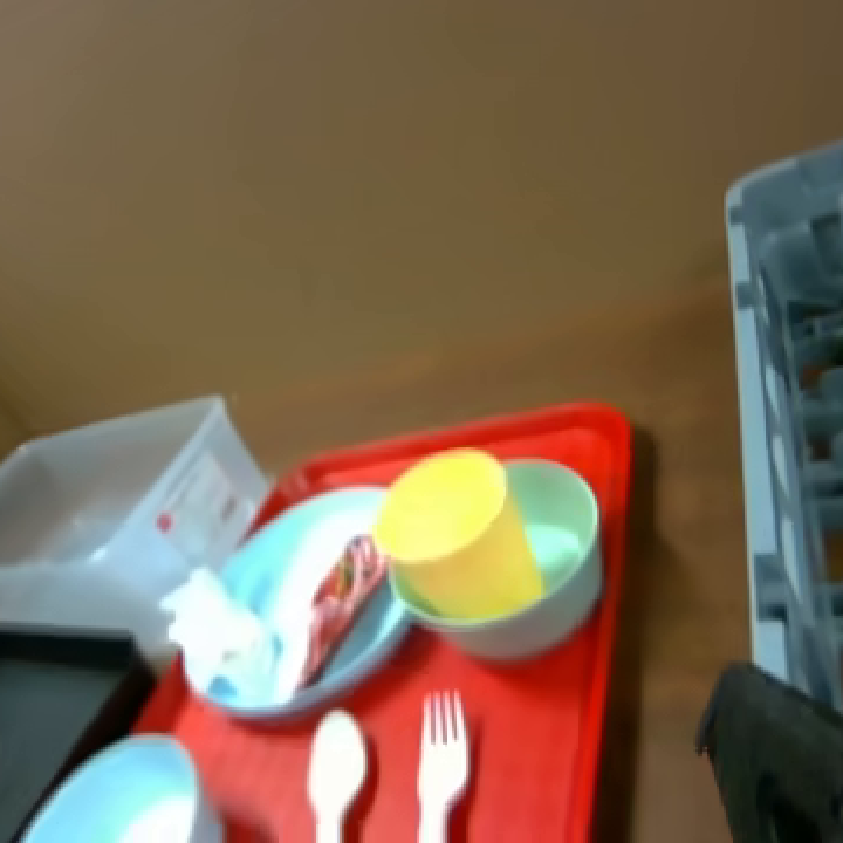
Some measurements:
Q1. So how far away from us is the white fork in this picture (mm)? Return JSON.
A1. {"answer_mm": 378}

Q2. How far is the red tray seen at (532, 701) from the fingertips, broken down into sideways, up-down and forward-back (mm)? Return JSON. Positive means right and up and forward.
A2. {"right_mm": 91, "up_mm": -210, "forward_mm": 211}

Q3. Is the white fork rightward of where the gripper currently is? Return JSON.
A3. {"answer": true}

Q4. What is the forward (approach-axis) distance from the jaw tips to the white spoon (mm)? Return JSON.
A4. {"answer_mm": 206}

